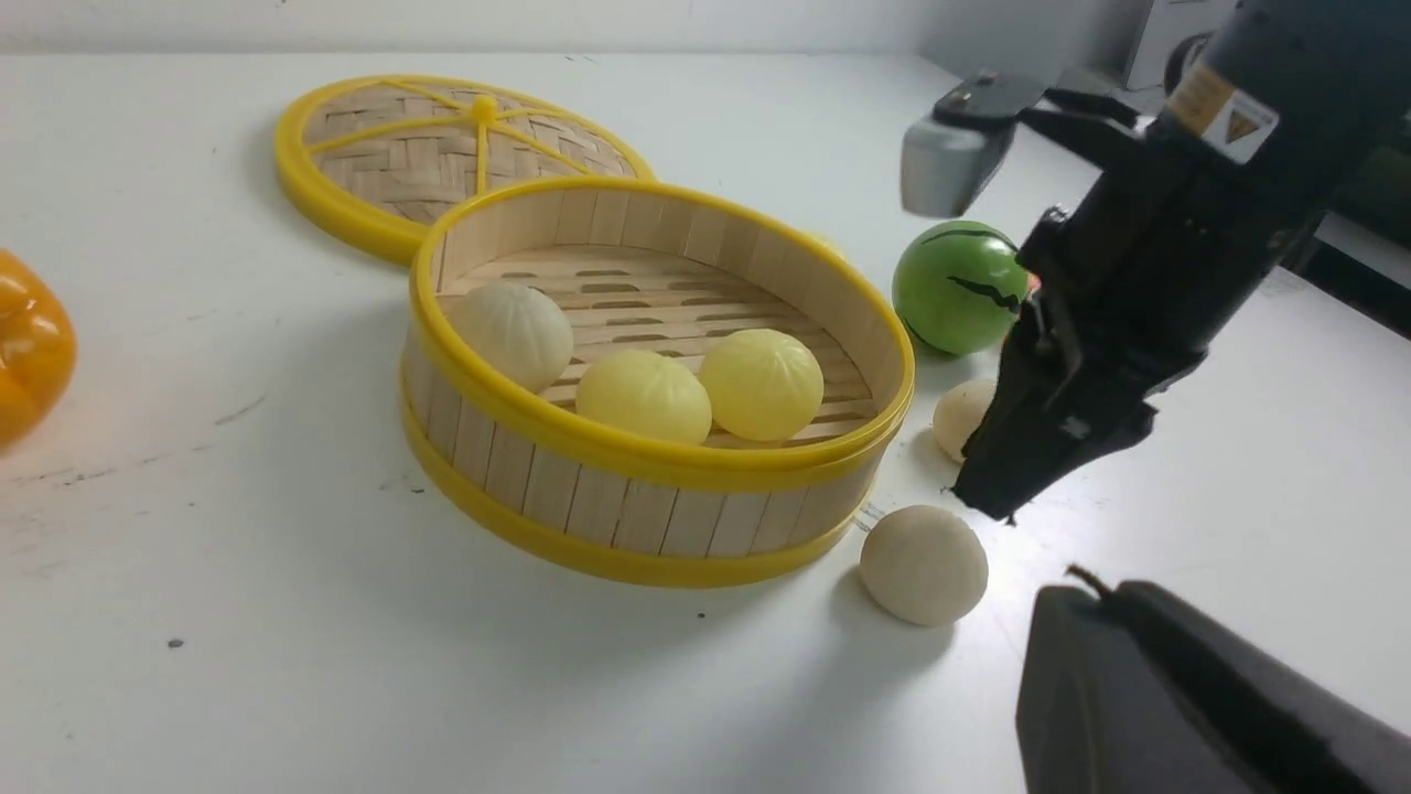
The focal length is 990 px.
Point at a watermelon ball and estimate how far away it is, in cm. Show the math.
Position in the image: (957, 279)
Edge pixels: (929, 345), (989, 226)
Span in the image = sqrt((989 - 929)^2 + (345 - 226)^2) = 133 px
Real span: about 7.3 cm
Distance = focal length * real span / span in the image = 990 * 7.3 / 133 = 54.3 cm
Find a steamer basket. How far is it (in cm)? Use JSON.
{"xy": [668, 268], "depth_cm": 53.0}
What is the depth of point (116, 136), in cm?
54.5
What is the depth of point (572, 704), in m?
0.335
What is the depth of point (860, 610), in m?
0.404
